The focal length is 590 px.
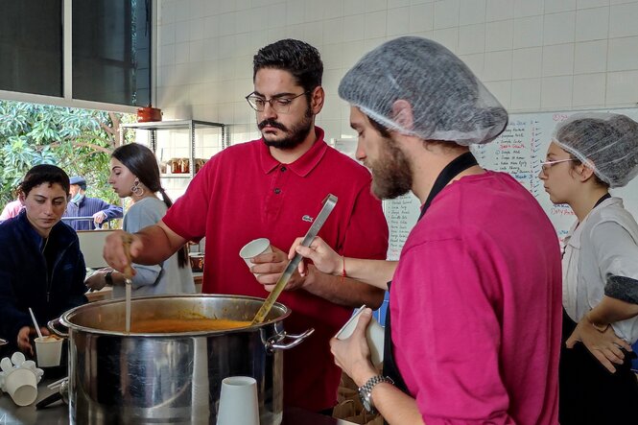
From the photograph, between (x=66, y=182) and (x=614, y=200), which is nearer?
(x=614, y=200)

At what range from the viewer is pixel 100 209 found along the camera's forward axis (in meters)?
6.10

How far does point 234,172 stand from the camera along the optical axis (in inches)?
75.5

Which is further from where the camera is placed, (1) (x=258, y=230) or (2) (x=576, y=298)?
(2) (x=576, y=298)

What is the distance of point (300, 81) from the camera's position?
1825 millimetres

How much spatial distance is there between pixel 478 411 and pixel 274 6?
4409 millimetres

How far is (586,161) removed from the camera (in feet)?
7.37

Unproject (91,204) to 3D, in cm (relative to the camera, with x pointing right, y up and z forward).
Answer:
(-233, 8, 607)

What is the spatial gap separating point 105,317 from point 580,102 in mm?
3105

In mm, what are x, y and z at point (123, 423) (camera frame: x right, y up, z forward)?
(-363, -391, 1102)

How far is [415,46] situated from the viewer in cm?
110

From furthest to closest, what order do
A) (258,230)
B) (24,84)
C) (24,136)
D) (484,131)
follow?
(24,136) → (24,84) → (258,230) → (484,131)

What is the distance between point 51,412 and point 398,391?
890 millimetres

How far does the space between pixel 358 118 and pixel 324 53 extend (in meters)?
3.53

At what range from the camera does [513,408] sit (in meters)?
1.02

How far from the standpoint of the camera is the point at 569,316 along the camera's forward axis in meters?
2.27

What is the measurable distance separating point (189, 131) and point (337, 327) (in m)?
3.77

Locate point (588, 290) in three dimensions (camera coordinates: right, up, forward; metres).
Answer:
(0.99, -0.28, 2.18)

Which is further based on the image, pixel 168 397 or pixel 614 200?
pixel 614 200

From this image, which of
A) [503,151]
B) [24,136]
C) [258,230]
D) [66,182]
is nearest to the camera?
[258,230]

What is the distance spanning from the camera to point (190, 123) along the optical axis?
4980mm

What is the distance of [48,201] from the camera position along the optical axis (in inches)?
112

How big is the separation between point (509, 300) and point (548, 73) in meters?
3.08
